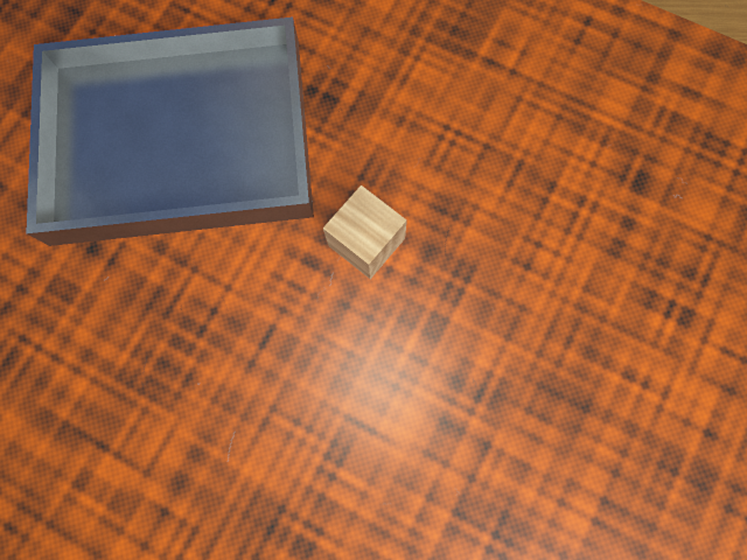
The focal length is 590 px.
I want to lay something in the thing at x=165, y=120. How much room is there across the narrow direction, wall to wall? 0.086 m
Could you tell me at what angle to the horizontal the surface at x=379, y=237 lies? 0 degrees
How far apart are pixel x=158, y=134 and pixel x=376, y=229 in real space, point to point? 0.119 m
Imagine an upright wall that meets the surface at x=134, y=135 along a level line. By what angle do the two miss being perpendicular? 0 degrees
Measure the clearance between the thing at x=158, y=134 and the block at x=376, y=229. 0.014 m
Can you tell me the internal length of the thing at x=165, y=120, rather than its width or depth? 0.114 m
